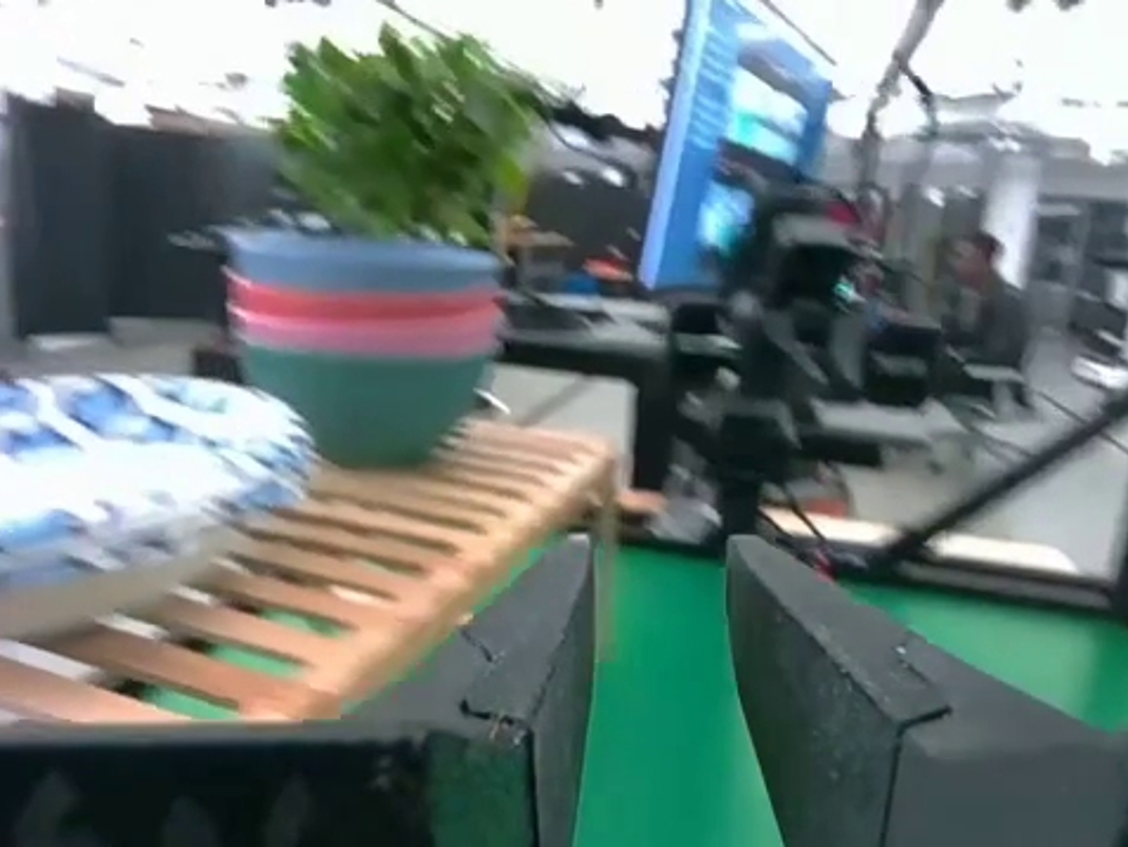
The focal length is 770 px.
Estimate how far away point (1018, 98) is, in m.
4.265
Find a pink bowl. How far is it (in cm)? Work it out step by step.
Pixel: (457, 334)
Opposite edges: (237, 333), (495, 331)
Size in pixels = √((495 − 237)² + (333 − 331)²) = 258 px
Actual size ≈ 13.6 cm
Distance = focal length × actual size ÷ size in pixels = 770 × 13.6 ÷ 258 = 40.6 cm
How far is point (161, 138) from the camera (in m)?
4.683
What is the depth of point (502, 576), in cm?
35.8
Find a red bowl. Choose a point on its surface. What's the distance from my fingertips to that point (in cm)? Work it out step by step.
Where the fingertips would meet: at (663, 567), depth ≈ 11.0 cm
Red bowl: at (263, 299), depth ≈ 38.6 cm
Forward = object depth − fingertip depth = 38.6 − 11.0 = 27.6 cm
Right of the fingertips ≈ -17.7 cm
Down from the fingertips ≈ -8.7 cm
Straight-line distance = √(forward² + right² + down²) = √(27.6² + (-17.7)² + (-8.7)²) = 33.9 cm
